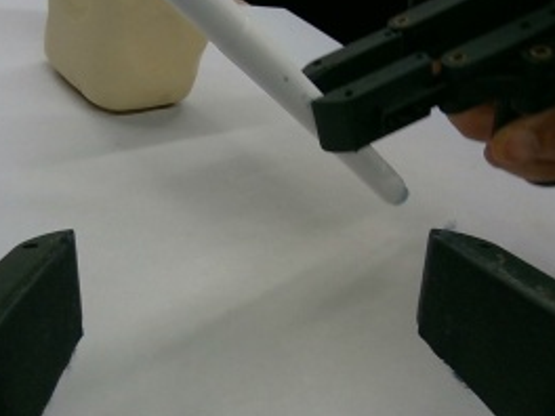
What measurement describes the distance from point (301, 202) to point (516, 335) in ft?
0.711

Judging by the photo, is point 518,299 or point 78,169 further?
point 78,169

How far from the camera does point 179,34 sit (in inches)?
10.57

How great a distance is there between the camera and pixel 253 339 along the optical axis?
19.4 centimetres

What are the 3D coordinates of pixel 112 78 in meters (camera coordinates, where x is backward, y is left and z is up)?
(-0.259, 0.097, 0.076)

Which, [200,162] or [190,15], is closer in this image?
[190,15]

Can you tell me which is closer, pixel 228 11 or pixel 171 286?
pixel 228 11

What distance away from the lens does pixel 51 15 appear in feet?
0.873

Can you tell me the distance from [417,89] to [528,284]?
0.320ft

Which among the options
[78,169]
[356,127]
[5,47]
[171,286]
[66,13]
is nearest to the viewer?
[356,127]

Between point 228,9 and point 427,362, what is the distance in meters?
0.187

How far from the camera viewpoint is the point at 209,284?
0.207 metres

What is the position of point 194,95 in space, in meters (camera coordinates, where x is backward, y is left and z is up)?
(-0.347, 0.064, 0.086)

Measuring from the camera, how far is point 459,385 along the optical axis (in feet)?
0.744

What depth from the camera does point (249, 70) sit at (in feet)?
0.472

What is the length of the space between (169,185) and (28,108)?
0.097m

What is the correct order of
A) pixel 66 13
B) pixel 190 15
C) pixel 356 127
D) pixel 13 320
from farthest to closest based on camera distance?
pixel 66 13
pixel 356 127
pixel 190 15
pixel 13 320

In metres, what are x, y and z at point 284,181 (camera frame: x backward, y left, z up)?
(-0.304, -0.004, 0.017)

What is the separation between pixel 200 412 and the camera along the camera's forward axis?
159 mm

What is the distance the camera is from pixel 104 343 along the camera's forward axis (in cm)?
16.2

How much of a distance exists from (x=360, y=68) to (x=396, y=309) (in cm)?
13.4

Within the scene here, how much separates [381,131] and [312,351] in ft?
0.328

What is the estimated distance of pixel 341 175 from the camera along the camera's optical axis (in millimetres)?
343
